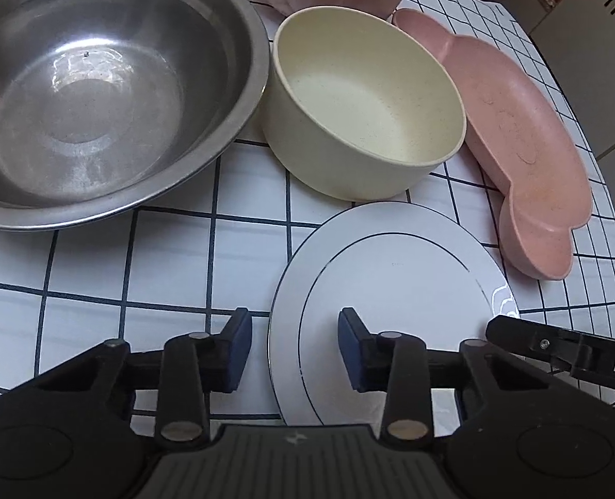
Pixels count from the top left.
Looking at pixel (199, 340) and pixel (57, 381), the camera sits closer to pixel (57, 381).
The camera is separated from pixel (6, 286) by 13.2 cm.
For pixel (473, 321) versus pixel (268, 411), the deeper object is pixel (473, 321).
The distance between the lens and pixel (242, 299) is 17.0 cm.
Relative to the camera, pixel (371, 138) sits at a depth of 23.0 cm.
